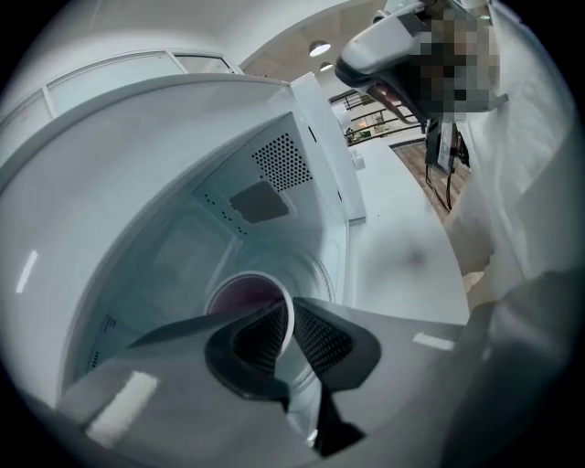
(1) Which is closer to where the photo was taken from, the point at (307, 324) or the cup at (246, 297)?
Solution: The point at (307, 324)
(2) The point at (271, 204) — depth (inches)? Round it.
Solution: 9 inches
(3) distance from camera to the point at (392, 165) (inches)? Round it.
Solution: 12 inches
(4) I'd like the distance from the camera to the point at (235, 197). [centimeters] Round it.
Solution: 24 centimeters
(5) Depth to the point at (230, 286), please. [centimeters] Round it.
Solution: 12 centimeters
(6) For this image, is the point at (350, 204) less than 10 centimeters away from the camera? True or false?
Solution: False
